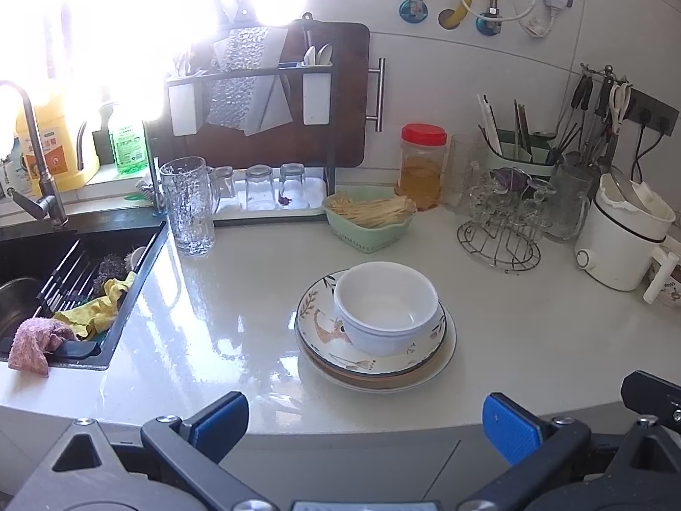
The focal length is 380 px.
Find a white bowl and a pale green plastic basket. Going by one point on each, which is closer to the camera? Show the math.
White bowl: pixel (388, 299), depth ≈ 49.1 cm
Pale green plastic basket: pixel (366, 239), depth ≈ 60.8 cm
Depths: 49.1 < 60.8
Answer: white bowl
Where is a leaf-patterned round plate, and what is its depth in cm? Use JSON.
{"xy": [320, 329], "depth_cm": 47.1}
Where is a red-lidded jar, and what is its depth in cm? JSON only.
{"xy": [422, 140], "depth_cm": 68.2}
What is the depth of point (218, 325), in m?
0.496
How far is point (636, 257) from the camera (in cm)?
57.3
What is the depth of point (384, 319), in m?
0.480
